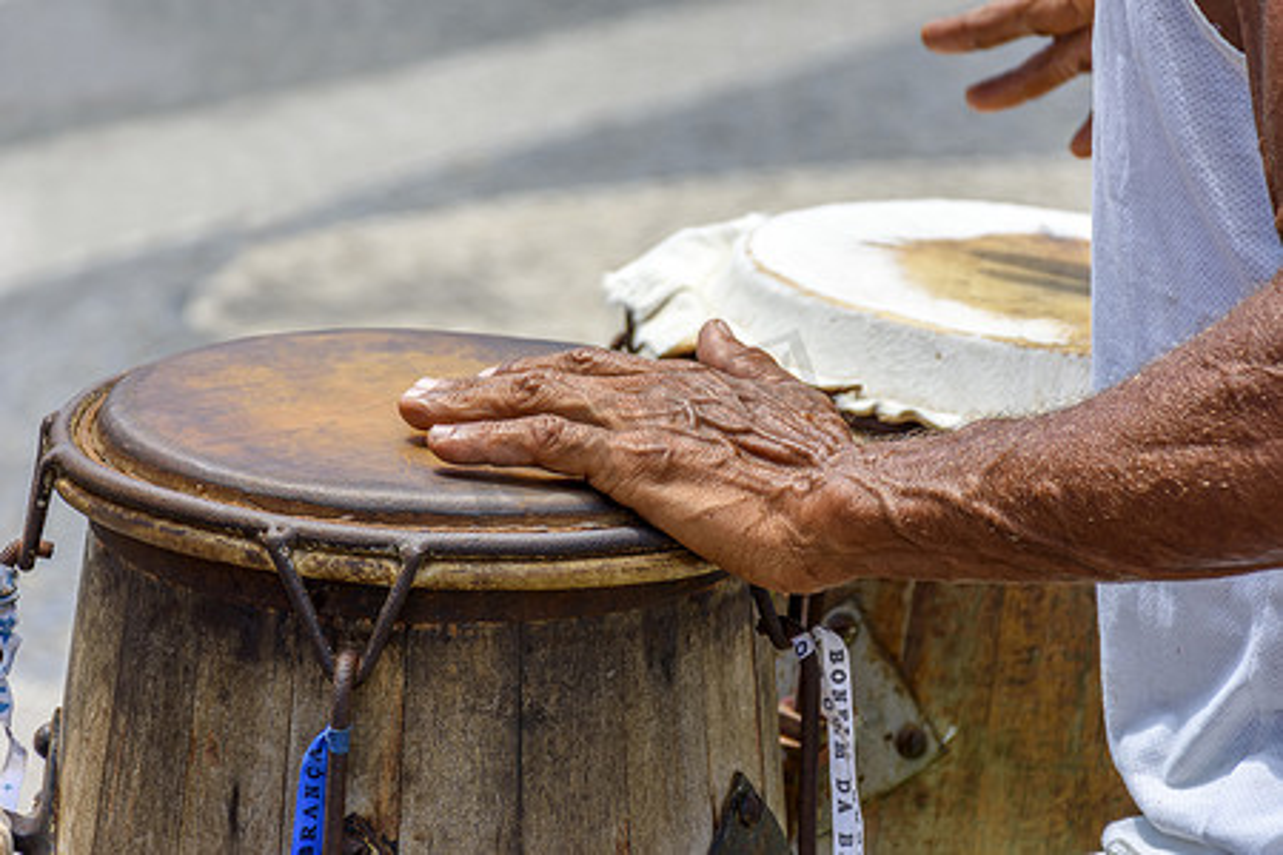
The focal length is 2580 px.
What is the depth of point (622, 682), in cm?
107.9
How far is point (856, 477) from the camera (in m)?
1.06
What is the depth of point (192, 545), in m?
1.04
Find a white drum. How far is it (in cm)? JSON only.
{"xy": [885, 303], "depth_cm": 139.0}
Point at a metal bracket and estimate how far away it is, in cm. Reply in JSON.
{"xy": [876, 708], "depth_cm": 137.4}
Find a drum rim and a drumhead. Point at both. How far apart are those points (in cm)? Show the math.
Drum rim: pixel (335, 534), depth ≈ 101.9 cm
Drumhead: pixel (337, 468), depth ≈ 106.5 cm
Gap across the image ≈ 2.5 cm
Depth gap = 106.5 − 101.9 = 4.6 cm
Distance = √(gap across the image² + depth gap²) = √(2.5² + 4.6²) = 5.2 cm
